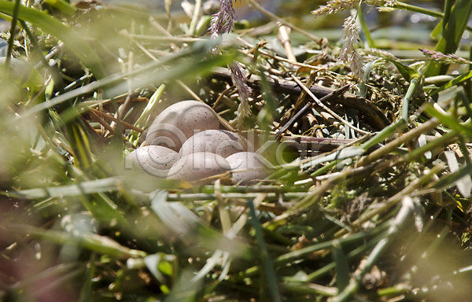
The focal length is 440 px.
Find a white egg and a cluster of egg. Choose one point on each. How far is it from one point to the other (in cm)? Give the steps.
White egg: pixel (181, 123), depth ≈ 30.1 cm
Cluster of egg: pixel (196, 148), depth ≈ 27.8 cm
Difference in the image plane ≈ 2.1 cm
Depth difference = 30.1 - 27.8 = 2.3 cm
Straight-line distance = √(difference in the image plane² + depth difference²) = √(2.1² + 2.3²) = 3.1 cm
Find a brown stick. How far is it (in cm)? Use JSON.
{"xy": [318, 93], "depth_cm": 30.2}
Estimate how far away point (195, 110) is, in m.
0.30
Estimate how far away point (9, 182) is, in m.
0.22
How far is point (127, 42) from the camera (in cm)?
35.1
